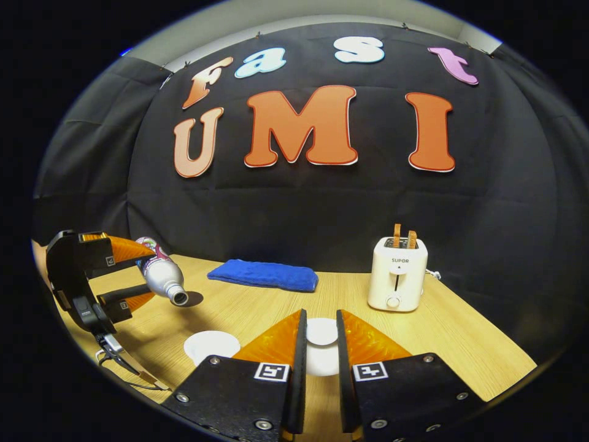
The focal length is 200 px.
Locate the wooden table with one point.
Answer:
(477, 350)

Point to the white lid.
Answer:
(322, 333)

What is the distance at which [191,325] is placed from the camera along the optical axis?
0.34m

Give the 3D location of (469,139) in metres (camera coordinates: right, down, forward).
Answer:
(0.517, -0.295, 0.366)

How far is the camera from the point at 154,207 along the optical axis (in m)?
0.86

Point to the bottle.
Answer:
[161,273]

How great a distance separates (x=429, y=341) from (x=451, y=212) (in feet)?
1.44

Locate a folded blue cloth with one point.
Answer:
[263, 274]

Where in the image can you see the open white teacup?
[211, 345]

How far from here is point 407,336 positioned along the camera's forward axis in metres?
0.27

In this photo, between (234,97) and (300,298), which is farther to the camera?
(234,97)

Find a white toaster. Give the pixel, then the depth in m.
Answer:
(397,273), 0.342 m

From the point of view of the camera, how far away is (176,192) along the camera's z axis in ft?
2.64

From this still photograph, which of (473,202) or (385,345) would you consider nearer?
(385,345)

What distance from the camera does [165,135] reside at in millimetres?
778

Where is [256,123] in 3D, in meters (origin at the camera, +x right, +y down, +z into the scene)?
(-0.146, -0.396, 0.615)

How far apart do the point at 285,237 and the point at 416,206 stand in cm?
45.3

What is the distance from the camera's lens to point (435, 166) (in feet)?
1.46

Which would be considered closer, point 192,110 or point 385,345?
point 385,345

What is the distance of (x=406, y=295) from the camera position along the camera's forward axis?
34.1cm

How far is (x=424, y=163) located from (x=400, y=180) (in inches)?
3.75

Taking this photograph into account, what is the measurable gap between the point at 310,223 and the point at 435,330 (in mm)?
508

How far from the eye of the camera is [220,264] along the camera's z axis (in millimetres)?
775
